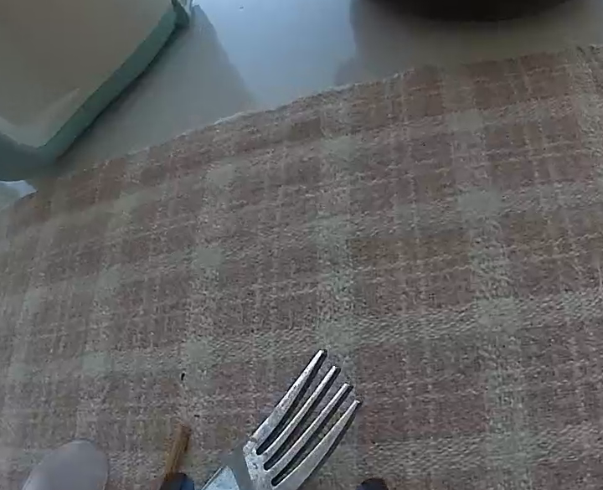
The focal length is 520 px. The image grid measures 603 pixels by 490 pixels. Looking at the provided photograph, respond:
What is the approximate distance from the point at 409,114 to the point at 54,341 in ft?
0.564

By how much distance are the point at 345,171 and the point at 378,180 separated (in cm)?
1.4

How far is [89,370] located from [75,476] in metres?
0.042

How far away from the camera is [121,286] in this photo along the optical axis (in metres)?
0.200

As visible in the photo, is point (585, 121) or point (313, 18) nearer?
point (585, 121)

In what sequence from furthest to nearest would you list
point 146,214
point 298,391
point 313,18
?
point 313,18 > point 146,214 > point 298,391

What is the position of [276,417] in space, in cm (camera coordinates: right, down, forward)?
(-0.7, 5.0, 14.5)

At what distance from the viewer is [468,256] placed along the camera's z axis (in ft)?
0.507

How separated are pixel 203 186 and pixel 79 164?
0.307ft

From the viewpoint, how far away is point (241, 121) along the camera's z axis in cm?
22.3

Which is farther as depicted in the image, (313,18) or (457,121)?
(313,18)

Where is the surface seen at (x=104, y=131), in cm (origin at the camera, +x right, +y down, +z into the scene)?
(-10.6, -6.6, 26.6)

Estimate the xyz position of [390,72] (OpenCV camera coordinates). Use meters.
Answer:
(0.038, -0.074, 0.210)

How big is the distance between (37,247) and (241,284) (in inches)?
4.96

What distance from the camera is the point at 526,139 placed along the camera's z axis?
0.169 m

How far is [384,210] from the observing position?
0.568 feet

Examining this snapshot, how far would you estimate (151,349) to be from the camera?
7.03 inches

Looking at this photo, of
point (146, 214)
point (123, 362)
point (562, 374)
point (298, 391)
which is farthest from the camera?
point (146, 214)

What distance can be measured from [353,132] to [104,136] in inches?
5.64

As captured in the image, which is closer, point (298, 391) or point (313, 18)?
point (298, 391)

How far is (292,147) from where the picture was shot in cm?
20.3

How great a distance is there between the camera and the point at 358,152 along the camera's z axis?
7.49 inches

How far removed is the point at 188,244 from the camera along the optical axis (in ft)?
0.646
